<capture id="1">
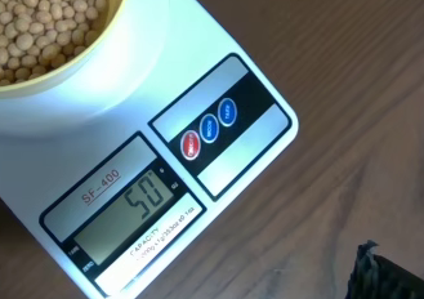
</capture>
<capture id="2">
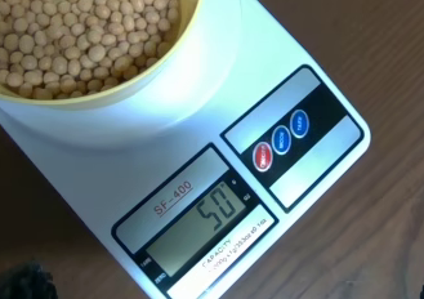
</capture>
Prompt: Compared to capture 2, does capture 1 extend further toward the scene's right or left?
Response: right

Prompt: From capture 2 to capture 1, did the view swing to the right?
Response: yes

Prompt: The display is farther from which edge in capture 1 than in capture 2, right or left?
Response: right

